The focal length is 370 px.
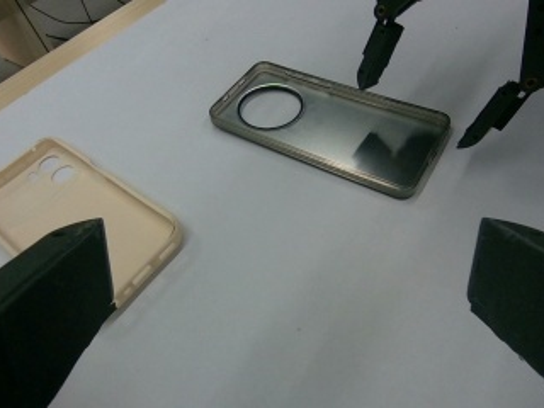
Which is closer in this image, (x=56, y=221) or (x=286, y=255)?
(x=286, y=255)

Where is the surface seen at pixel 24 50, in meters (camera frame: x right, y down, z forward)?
(-1.097, -0.683, 1.588)

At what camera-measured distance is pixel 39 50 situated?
1.522 metres

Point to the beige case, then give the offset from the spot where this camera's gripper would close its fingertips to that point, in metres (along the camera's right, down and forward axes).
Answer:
(70, 211), offset (-0.150, -0.002, 0.145)

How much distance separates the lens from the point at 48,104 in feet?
1.141

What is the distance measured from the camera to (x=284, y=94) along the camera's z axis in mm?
317

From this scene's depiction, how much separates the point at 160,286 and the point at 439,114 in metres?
0.225

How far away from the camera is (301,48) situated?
0.357m

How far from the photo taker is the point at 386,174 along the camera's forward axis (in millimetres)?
250

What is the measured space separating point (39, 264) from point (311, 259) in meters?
0.168

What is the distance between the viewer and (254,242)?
0.752 feet

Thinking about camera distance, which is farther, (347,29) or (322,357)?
(347,29)

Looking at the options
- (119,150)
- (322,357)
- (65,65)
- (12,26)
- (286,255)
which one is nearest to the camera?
(322,357)

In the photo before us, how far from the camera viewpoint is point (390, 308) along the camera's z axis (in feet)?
0.644

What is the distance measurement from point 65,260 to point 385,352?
0.528ft

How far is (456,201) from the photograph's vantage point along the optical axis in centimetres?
23.3

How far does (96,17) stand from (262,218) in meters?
2.172

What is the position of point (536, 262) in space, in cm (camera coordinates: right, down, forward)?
(5.3, 1.2, 7.6)
